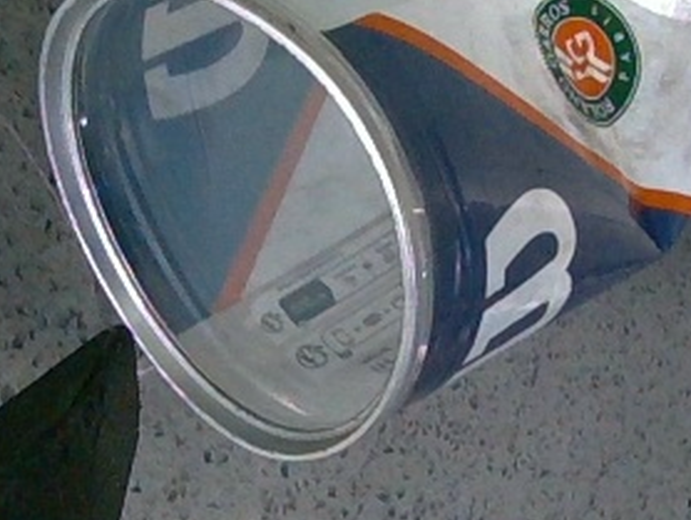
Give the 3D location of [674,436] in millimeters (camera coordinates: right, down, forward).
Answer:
(100, 54, 300)

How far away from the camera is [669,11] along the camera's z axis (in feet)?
0.61

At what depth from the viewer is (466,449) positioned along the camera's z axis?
237 mm

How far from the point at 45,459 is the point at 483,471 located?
6.66 inches

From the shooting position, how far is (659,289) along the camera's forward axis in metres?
0.30

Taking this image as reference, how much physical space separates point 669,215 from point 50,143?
0.11m

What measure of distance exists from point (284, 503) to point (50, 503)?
119 mm

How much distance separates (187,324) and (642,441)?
0.544ft

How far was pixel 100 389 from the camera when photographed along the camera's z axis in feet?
0.31

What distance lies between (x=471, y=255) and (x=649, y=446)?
0.18 metres

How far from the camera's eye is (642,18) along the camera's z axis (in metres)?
0.18

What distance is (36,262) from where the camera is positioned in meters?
0.17

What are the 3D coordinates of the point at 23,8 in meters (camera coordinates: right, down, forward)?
(-0.053, -0.042, 0.167)

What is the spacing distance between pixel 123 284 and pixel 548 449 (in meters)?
0.13

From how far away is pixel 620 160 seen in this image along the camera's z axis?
174 mm

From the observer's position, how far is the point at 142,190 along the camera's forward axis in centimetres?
17.0

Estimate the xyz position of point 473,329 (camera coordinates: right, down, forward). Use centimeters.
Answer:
(1.8, 1.0, 14.1)

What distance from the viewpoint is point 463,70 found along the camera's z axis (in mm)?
141
